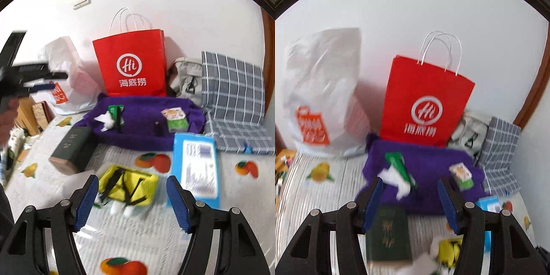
How far back from the lens is the small green packet seen at (175, 120)? I need it in inches. No need to be exact. 13
I want to know how far the green hardback book seen at (73, 148) is from the camera. I need it in inches. No need to be exact. 11
Measure the small green packet seen at (175, 120) to the green tissue pack seen at (117, 114), straight line. I need it in inches. No need to be exact. 7
Report the depth value at the grey checked cushion seen at (233, 84). I need it in inches. No need to be exact. 12
how far away is the blue packet seen at (195, 165) from the camera in this shot
I need it in inches. No need to be exact. 8
What's the distance between the grey checked cushion seen at (233, 84) and the yellow pouch seen at (130, 186)? I need it in inches. No need to be exact. 16
